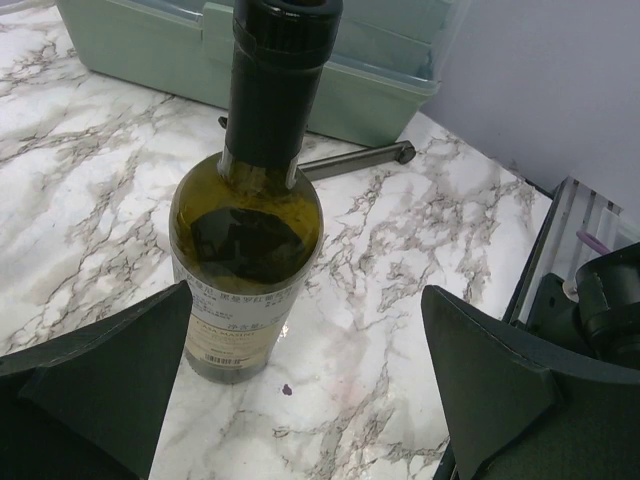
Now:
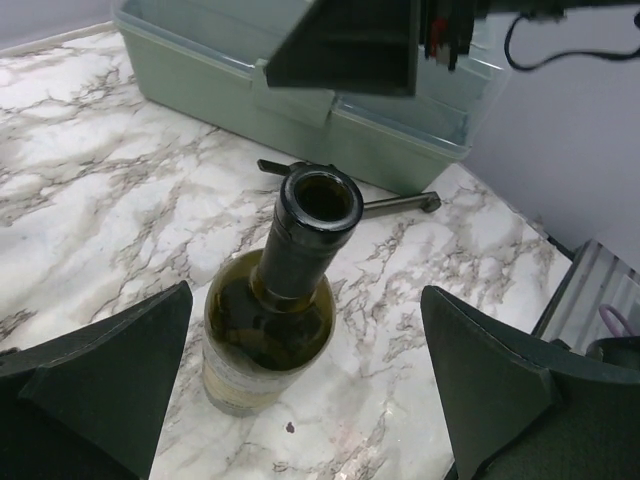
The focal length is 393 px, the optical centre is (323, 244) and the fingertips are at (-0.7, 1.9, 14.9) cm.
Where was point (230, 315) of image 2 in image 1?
[200, 231]
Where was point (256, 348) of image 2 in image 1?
[236, 260]
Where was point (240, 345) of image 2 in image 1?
[218, 259]
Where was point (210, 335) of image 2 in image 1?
[182, 262]
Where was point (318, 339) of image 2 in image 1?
[302, 251]
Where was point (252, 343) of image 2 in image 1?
[230, 254]
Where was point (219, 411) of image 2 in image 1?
[206, 380]
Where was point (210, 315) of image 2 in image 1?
[178, 241]
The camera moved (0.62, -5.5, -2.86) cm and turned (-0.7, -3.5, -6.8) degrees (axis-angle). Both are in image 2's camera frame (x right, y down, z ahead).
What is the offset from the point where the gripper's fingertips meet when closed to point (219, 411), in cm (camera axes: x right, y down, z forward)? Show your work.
In image 1: (206, 380)
Lens distortion: small
With the camera's turn undone = (206, 380) rotated by (0.7, 3.5, 6.8) degrees = (217, 359)
Disparity in y = 359 - 411 = -52 px
Pixels from centre = 359 - 244 = 115 px
Depth = (focal length · move down - pixels from centre · move ahead) / disparity = (393 · (-5.5) - 115 · (-2.86)) / (-52) = (-2161.5 - (-328.9)) / (-52) = -1832.6 / (-52) = 35.2 cm
Right of the camera = (x - centre x) · depth / focal length = (219 - 323) · 35.2 / 393 = -9.3 cm
Down from the camera = (y - centre y) · depth / focal length = (411 - 244) · 35.2 / 393 = 15.0 cm
From the fingertips = (right, down, depth) - fingertips = (-9.3, 15.0, 35.2) - (-0.7, 1.9, 14.9) = (-8.6, 13.1, 20.3) cm
Would the fingertips close on that exact spot? no
